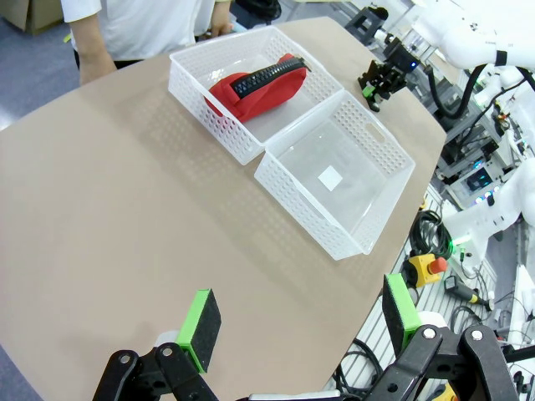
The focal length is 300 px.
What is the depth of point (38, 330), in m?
0.26
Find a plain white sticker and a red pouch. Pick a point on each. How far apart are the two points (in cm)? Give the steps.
Plain white sticker: pixel (329, 177), depth: about 55.1 cm
Red pouch: pixel (262, 95), depth: about 45.7 cm
Offset across the image: about 17.2 cm
Depth offset = 55.1 - 45.7 = 9.4 cm
Distance = sqrt(offset across the image^2 + depth offset^2) = sqrt(17.2^2 + 9.4^2) = 19.6 cm
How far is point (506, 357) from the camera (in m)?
0.65
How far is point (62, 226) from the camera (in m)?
0.32
